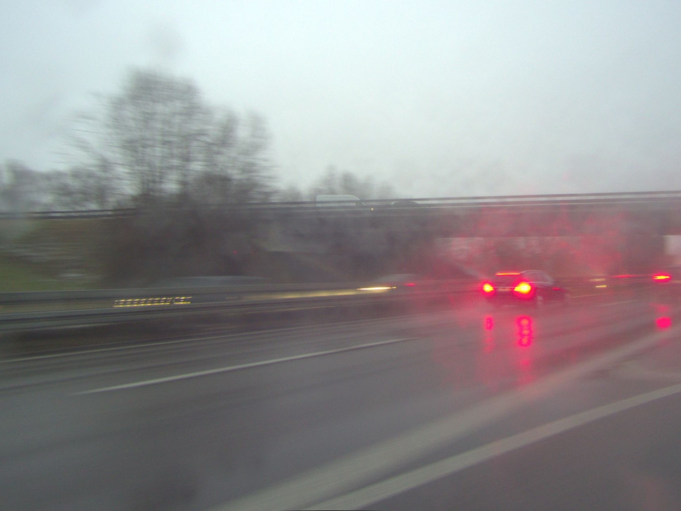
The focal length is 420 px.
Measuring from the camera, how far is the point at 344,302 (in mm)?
14524

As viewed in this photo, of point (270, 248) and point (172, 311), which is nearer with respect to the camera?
point (172, 311)

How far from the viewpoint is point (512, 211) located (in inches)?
1462

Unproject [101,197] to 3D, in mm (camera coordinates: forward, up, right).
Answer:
(32014, 4262, -18444)

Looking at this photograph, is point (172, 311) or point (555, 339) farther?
point (172, 311)

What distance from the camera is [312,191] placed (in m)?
46.1

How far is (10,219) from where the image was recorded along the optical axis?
40967 millimetres

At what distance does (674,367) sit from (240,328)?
890 centimetres

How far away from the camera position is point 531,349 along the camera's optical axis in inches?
288

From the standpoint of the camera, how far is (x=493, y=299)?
15.1 m

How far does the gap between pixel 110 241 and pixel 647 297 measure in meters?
35.2

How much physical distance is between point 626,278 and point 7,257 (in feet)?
141

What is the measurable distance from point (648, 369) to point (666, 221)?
38.6 m

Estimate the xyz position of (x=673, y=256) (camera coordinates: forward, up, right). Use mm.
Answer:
(18867, -60, 14774)

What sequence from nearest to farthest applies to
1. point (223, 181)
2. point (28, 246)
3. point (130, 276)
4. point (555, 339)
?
point (555, 339) → point (130, 276) → point (223, 181) → point (28, 246)

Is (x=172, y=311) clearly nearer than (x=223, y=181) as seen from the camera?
Yes

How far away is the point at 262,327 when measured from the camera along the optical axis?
11.5m

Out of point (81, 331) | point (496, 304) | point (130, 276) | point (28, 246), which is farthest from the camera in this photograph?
point (28, 246)

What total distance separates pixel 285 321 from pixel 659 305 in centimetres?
1748

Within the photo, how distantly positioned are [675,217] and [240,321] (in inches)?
1580

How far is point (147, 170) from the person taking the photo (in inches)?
1329

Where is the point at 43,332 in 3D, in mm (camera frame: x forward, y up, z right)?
(9193, -1653, -6610)

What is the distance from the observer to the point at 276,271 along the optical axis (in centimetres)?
3510
